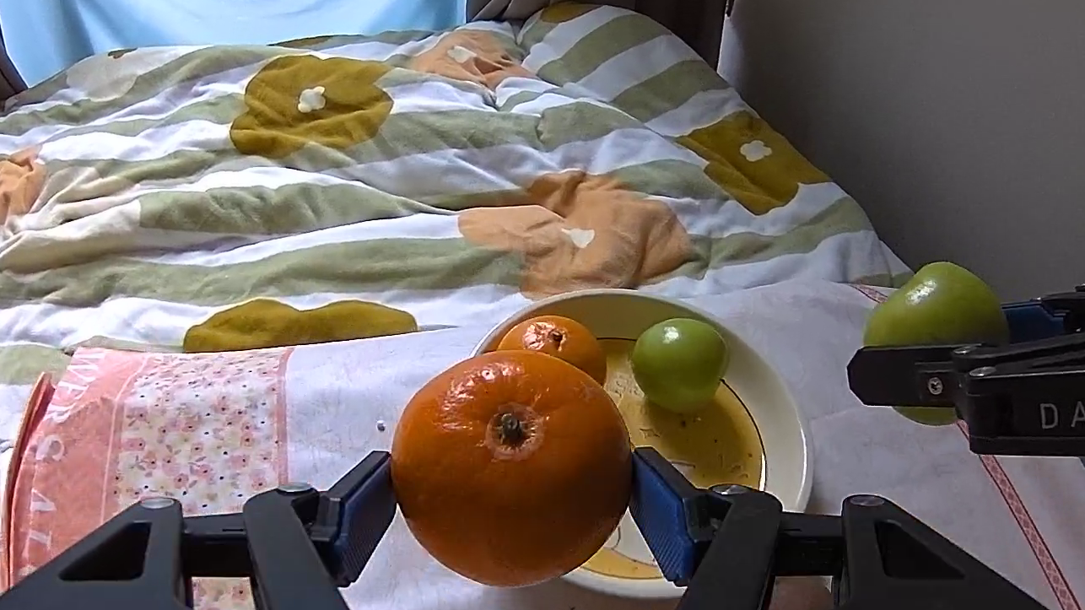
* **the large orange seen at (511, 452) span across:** 0.052 m.
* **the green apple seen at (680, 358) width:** 0.053 m.
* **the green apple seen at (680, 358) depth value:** 0.339 m.
